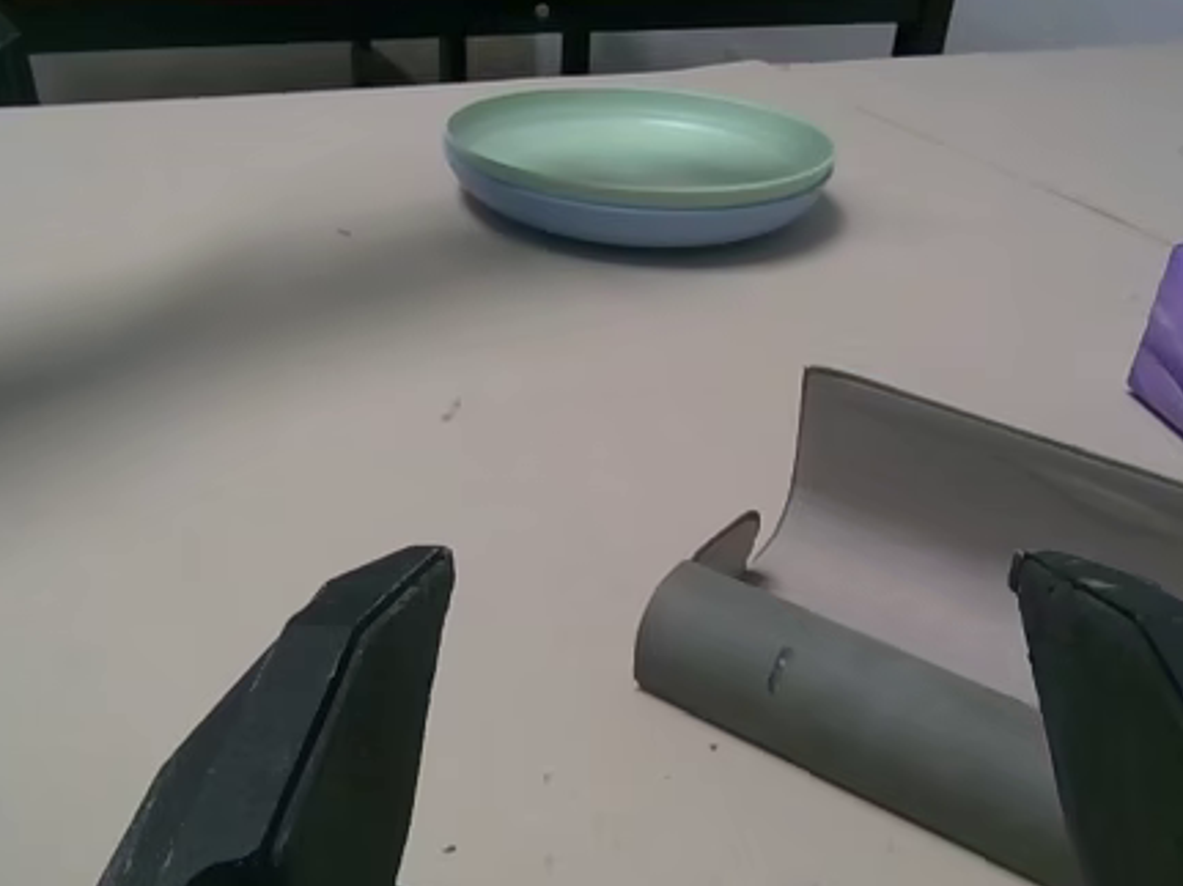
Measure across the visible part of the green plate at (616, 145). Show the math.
Real span ≈ 18.6 cm
Edge pixels: (448, 136), (831, 158)
Span in pixels = √((831 − 448)² + (158 − 136)²) = 384 px
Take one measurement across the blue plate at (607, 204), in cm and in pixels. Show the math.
Real span ≈ 14.7 cm
Edge pixels: (464, 191), (789, 222)
Span in pixels = √((789 − 464)² + (222 − 191)²) = 326 px
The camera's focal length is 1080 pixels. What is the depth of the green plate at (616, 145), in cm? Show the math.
Depth = focal length × real span ÷ span in pixels = 1080 × 18.6 ÷ 384 = 52.3 cm
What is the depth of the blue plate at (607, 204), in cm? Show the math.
Depth = focal length × real span ÷ span in pixels = 1080 × 14.7 ÷ 326 = 48.7 cm
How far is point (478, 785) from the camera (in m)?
0.220
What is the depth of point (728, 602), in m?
0.238
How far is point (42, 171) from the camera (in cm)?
49.8
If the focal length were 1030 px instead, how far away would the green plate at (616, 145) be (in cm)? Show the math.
Depth = focal length × real span ÷ span in pixels = 1030 × 18.6 ÷ 384 = 49.9 cm
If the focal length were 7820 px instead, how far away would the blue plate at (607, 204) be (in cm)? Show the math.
Depth = focal length × real span ÷ span in pixels = 7820 × 14.7 ÷ 326 = 352.6 cm
